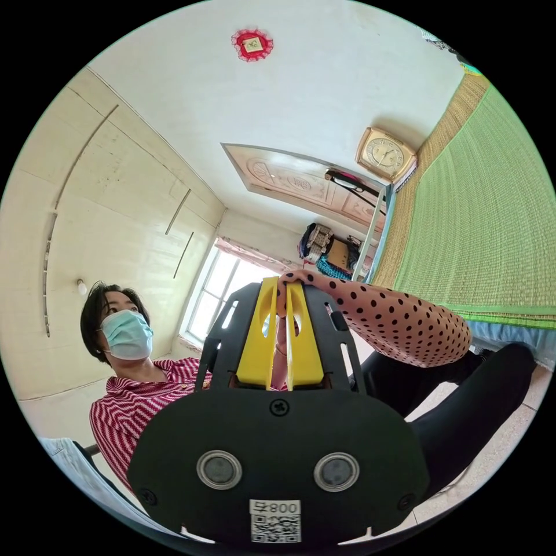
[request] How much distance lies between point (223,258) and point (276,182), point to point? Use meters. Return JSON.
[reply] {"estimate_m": 2.29}
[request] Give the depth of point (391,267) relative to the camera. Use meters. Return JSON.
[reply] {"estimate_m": 0.72}
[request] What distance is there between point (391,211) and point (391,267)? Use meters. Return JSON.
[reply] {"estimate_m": 0.53}
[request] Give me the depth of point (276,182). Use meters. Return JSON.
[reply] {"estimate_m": 1.92}
